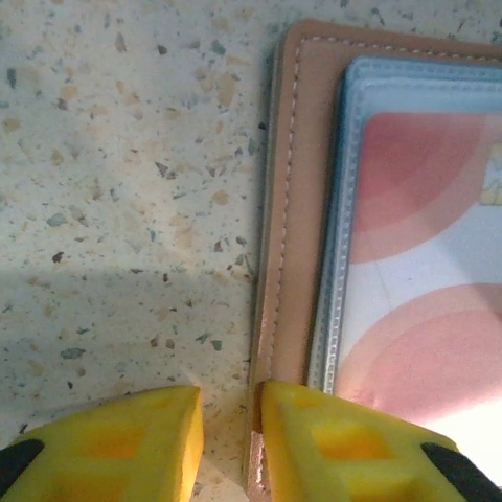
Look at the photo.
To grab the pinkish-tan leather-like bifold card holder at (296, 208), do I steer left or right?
Right.

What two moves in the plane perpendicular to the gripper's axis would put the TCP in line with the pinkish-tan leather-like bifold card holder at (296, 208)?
Right 13mm, then up 44mm.

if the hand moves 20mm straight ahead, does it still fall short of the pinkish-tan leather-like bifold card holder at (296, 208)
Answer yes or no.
No.

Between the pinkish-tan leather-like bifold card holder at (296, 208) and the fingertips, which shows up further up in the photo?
The pinkish-tan leather-like bifold card holder at (296, 208).

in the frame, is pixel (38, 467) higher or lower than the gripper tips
Lower.

